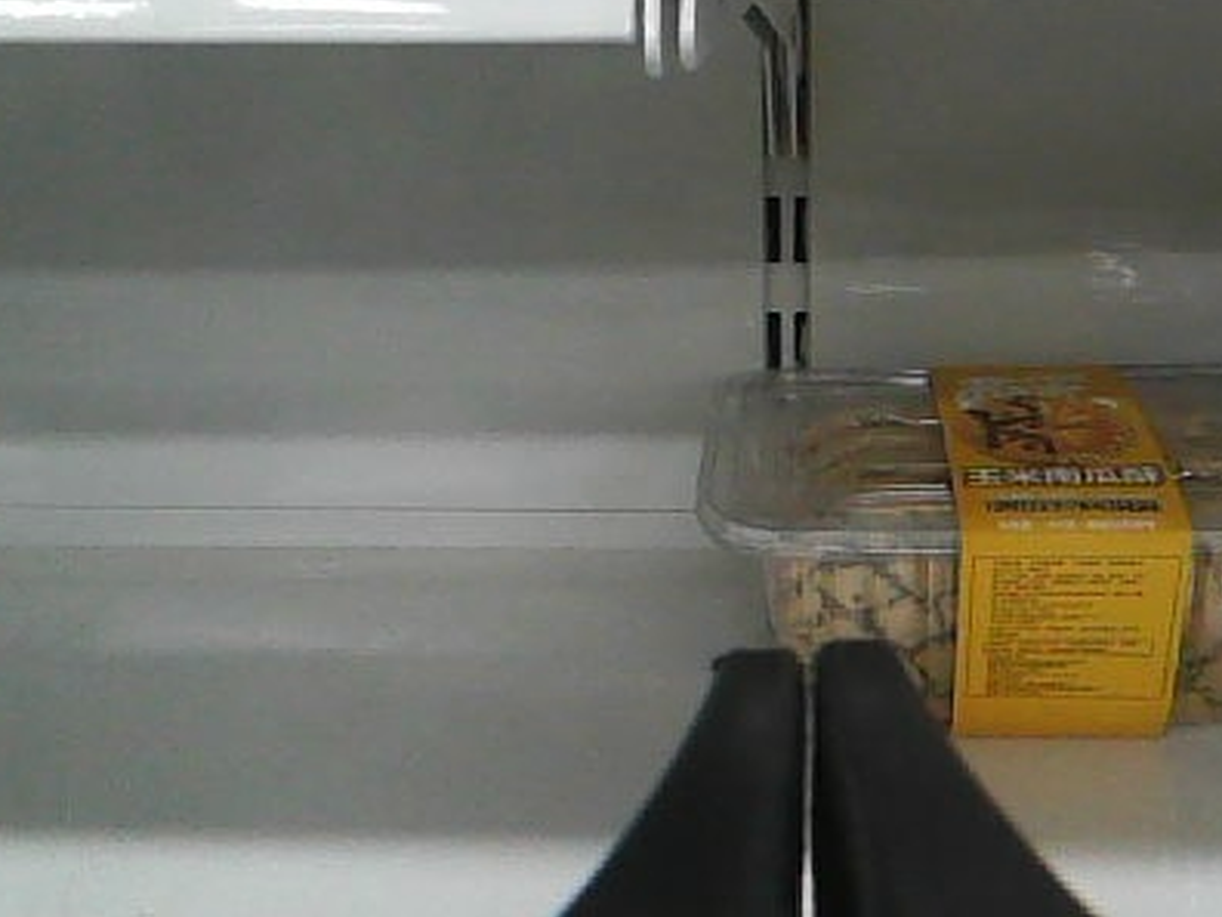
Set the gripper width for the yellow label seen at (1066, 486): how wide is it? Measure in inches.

2.8

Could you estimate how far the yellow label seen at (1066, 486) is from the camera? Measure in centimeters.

49.5

